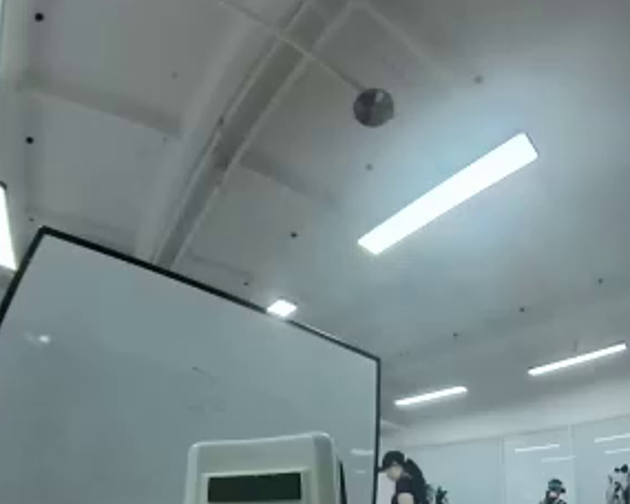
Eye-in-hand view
1. From where the camera stands, is the spot at column 533, row 177 or the whiteboard at column 169, row 410 closer?
the whiteboard at column 169, row 410
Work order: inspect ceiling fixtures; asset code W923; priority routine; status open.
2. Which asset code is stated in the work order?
W923
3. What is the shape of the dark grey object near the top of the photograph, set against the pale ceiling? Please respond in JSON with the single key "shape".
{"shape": "round"}
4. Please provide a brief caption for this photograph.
Upward view of a brightly lit room
5. Is the spot at column 237, row 374 more remote from the camera than the spot at column 14, row 463? Reply YES or NO.
YES
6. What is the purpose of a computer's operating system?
An operating system manages a computer's hardware and allows other programs to run.
7. quick check: the spot at column 266, row 343 or the spot at column 513, row 392 closer to cam?
the spot at column 266, row 343
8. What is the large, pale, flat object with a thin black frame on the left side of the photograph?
A whiteboard
